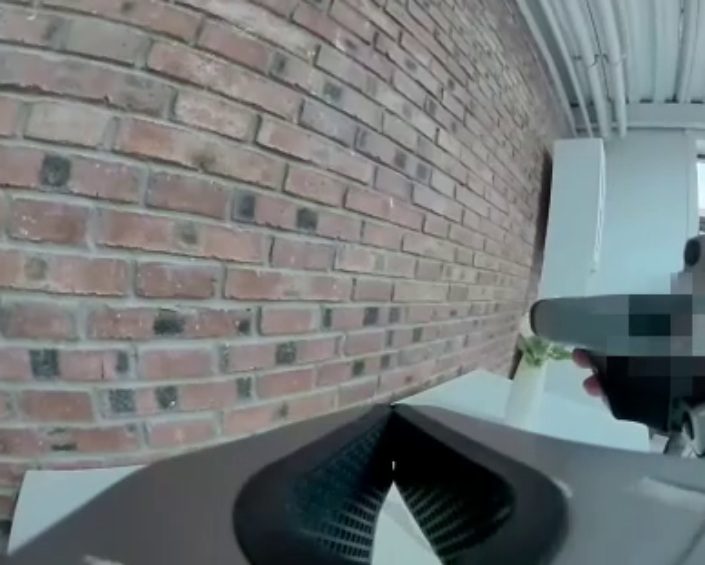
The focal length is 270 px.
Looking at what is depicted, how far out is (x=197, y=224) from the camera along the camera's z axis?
1.178ft

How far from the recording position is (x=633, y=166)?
1.537 metres

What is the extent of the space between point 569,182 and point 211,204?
5.104ft

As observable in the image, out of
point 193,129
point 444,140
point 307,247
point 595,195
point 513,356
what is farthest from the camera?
point 513,356

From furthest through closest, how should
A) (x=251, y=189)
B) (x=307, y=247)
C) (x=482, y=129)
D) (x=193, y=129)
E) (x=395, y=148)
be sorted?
(x=482, y=129)
(x=395, y=148)
(x=307, y=247)
(x=251, y=189)
(x=193, y=129)

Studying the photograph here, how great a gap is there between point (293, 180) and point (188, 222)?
0.565 ft

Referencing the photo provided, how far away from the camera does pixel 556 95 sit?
137.4 cm

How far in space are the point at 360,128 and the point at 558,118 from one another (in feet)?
6.273

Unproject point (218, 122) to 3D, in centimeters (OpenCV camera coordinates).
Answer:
(-19.5, -22.2, 34.5)

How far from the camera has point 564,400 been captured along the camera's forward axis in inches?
27.21

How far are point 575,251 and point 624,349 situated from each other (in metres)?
1.386

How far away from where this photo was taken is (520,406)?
0.518 m

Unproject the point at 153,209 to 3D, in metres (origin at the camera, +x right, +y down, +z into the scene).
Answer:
(-0.261, -0.092, 0.321)

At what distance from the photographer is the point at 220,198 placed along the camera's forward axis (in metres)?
0.372

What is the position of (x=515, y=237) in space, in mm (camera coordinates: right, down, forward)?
(716, -204, 1069)

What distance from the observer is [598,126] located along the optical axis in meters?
1.553

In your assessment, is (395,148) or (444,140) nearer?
(395,148)

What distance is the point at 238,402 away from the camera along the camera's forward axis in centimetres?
43.5

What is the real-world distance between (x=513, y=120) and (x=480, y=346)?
959 mm

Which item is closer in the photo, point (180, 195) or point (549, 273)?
point (180, 195)

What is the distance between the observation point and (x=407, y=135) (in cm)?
56.7

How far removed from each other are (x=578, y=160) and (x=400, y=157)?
1223 mm

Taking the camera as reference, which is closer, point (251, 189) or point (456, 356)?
point (251, 189)
